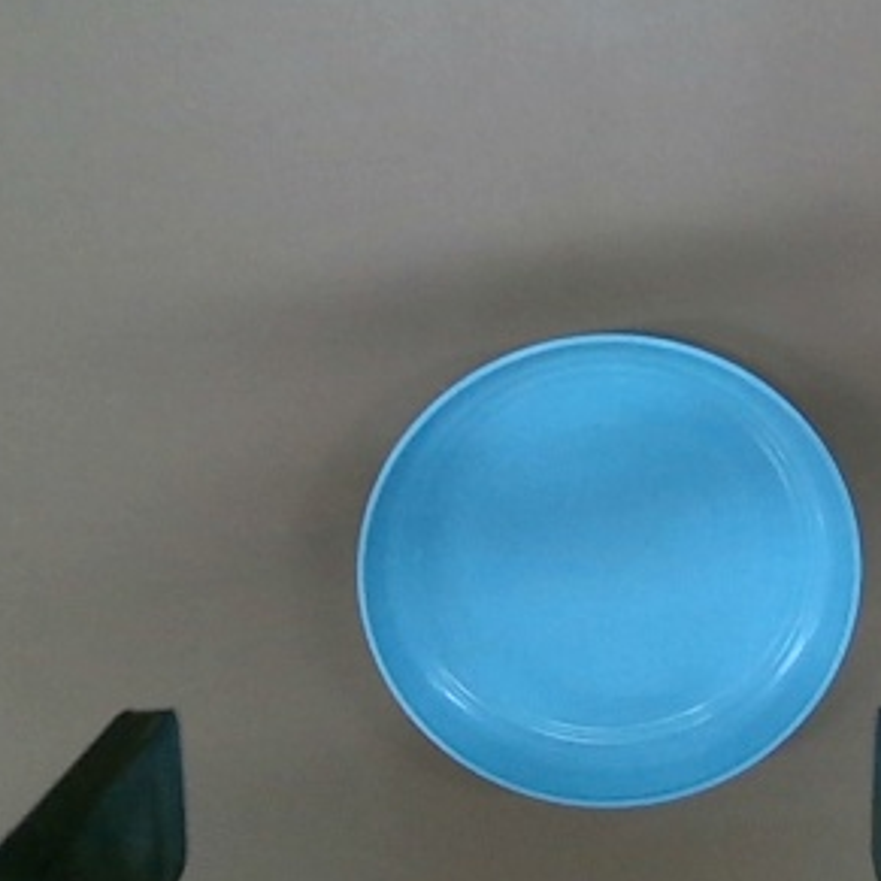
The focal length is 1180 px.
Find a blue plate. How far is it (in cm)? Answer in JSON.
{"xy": [613, 534], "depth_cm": 47.7}
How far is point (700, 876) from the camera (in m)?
0.510
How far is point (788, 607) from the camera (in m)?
0.481
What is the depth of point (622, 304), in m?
0.467
